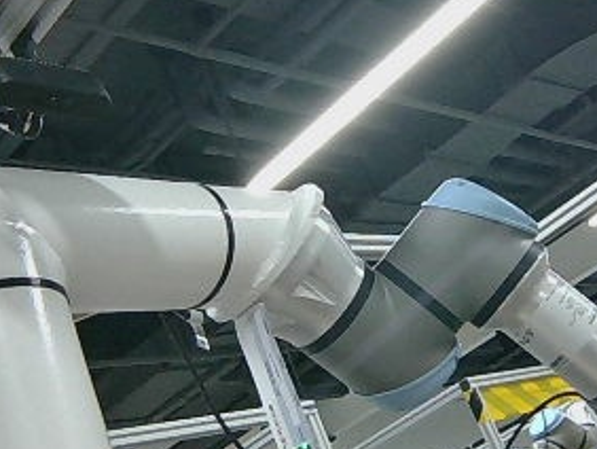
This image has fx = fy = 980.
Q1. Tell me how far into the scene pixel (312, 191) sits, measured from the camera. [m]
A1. 1.008 metres.

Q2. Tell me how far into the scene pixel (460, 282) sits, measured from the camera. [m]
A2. 0.992 metres.

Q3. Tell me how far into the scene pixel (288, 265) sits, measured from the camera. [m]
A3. 0.945 metres.

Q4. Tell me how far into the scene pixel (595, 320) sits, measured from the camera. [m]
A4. 0.987 metres.

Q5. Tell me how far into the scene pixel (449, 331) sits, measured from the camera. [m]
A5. 1.015 metres.

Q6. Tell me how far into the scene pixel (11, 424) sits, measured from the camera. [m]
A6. 0.675 metres.

